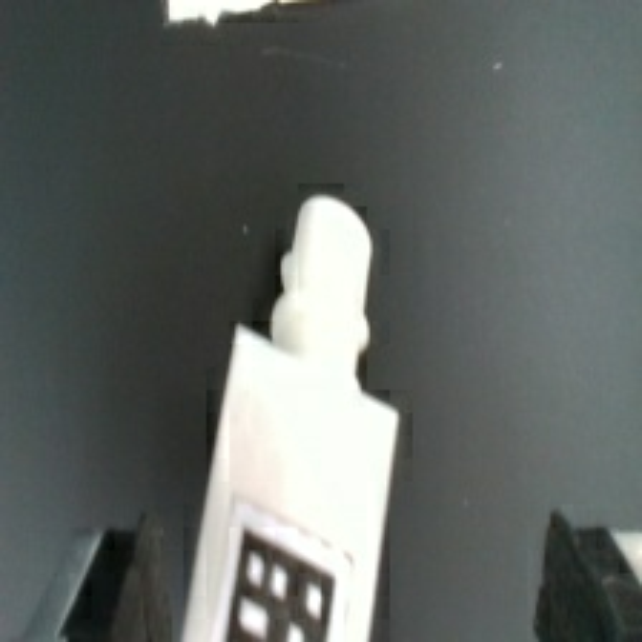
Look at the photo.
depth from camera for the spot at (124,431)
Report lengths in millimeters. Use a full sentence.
In this image, the depth of the spot at (124,431) is roughly 121 millimeters.
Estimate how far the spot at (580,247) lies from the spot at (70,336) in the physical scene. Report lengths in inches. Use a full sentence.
From the spot at (70,336) to the spot at (580,247) it is 5.8 inches.
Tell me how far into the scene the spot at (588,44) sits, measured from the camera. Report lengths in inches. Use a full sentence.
The spot at (588,44) lies at roughly 5.6 inches from the camera.
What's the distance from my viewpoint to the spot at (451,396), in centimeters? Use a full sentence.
Along the camera's viewing axis, the spot at (451,396) is 13.0 centimeters out.
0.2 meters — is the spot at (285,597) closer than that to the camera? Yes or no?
yes
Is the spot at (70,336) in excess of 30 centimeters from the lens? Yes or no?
no
